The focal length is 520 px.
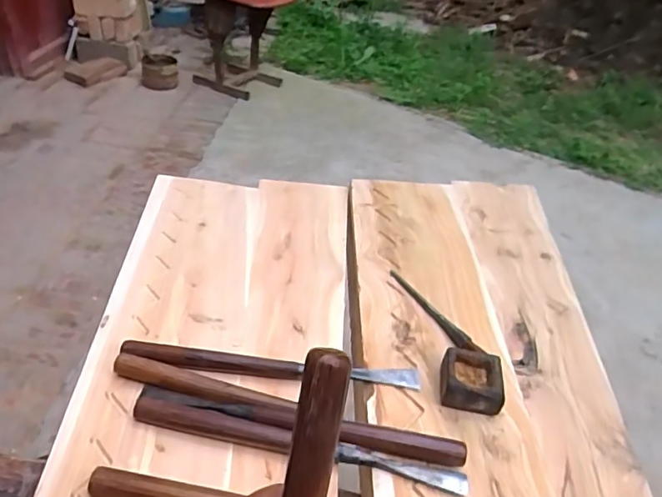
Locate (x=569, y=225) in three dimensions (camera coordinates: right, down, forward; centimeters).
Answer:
(87.1, -8.4, 190.5)

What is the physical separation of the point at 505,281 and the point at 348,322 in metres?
0.182

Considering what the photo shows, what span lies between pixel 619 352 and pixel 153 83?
2101 mm

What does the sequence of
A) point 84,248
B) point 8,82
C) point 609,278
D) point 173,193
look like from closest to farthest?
point 173,193
point 84,248
point 609,278
point 8,82

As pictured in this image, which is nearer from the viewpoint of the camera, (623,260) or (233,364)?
(233,364)

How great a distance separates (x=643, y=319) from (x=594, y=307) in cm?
15.6

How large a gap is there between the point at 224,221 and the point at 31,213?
1270 mm

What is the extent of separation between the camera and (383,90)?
9.155 ft

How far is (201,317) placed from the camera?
1.673 ft

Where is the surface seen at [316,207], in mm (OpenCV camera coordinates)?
(-19, -55, 693)

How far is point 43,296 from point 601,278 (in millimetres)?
1654

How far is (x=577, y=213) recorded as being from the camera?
198.9 cm

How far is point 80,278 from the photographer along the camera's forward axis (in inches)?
53.88

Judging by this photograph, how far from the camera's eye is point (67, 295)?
1325mm

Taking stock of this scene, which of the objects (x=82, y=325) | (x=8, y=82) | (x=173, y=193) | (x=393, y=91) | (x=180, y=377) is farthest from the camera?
(x=393, y=91)

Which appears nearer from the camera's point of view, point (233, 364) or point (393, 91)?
point (233, 364)

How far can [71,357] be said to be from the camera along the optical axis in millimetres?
1199

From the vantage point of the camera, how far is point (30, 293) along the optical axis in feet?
4.272

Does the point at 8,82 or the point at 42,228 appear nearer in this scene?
the point at 42,228

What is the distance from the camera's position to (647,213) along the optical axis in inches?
76.80

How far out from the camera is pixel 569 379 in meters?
0.480

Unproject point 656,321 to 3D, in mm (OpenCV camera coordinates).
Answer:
(964, 216, 1548)

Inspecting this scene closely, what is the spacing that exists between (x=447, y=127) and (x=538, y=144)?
430 millimetres
